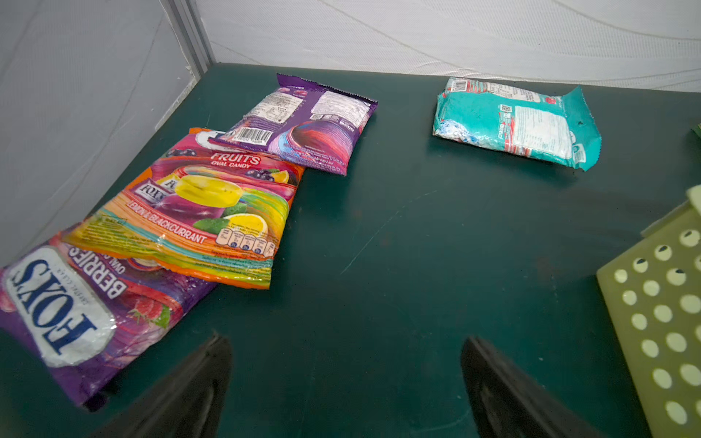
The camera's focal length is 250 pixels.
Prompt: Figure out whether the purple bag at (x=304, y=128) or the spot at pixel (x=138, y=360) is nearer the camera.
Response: spot at pixel (x=138, y=360)

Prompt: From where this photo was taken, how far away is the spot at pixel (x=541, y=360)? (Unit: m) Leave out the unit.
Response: 0.160

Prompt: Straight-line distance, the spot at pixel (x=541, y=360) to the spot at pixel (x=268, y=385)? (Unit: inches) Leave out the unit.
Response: 6.9

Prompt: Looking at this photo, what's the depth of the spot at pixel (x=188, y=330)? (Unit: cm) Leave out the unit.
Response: 17.2

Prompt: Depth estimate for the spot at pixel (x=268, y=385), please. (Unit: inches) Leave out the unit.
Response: 6.0

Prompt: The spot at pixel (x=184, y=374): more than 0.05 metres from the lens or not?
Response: yes

